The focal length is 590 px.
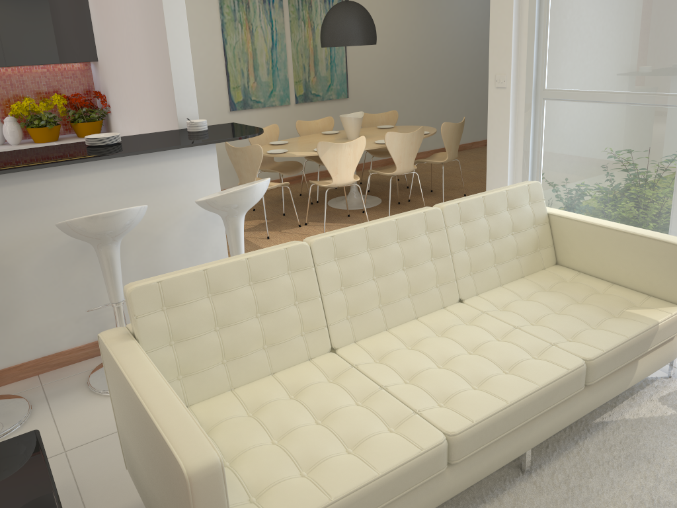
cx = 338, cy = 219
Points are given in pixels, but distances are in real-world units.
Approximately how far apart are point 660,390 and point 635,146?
7.14ft

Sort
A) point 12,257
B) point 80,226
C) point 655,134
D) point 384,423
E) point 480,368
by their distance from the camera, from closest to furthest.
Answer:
point 384,423, point 480,368, point 80,226, point 12,257, point 655,134

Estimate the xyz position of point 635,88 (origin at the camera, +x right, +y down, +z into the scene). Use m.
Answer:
(2.21, -0.97, 4.35)

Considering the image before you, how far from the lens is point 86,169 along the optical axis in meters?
3.30

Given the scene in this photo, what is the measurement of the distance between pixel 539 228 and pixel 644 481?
1.41 meters

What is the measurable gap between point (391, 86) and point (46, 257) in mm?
5929

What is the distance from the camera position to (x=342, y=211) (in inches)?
250

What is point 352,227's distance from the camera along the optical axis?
2.71 metres

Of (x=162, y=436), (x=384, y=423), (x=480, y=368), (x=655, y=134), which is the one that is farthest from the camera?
(x=655, y=134)

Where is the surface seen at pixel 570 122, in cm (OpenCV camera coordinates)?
(193, -80, 486)

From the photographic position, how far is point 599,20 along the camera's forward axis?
447cm

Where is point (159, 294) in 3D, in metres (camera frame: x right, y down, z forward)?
(-0.67, 0.28, 2.20)

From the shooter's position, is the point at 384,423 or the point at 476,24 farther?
the point at 476,24

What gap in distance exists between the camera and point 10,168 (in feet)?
9.93

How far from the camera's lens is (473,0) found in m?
8.80

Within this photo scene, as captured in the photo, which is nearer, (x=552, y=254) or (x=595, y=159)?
(x=552, y=254)

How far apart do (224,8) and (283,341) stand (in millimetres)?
5251

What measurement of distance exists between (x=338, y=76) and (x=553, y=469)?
20.1 feet

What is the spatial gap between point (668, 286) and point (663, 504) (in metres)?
1.07

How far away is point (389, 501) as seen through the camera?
188 cm

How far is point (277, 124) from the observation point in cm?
739

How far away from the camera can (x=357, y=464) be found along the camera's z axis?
1891mm

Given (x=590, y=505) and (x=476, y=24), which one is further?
(x=476, y=24)
